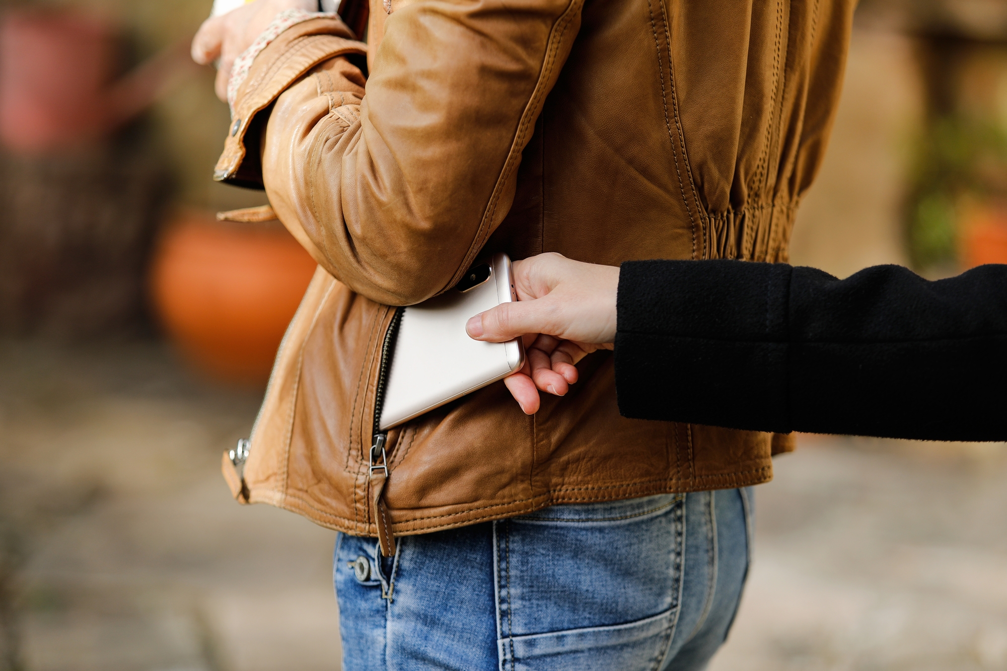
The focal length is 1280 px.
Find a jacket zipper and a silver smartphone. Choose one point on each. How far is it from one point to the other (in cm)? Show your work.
Jacket zipper: pixel (381, 440), depth ≈ 92.7 cm
Silver smartphone: pixel (449, 346), depth ≈ 91.5 cm
Gap across the image ≈ 8.5 cm
Depth gap = 92.7 - 91.5 = 1.2 cm
Total distance = √(gap across the image² + depth gap²) = √(8.5² + 1.2²) = 8.6 cm
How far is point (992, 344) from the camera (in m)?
0.812
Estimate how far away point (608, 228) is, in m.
0.907
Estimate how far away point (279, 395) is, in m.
1.023
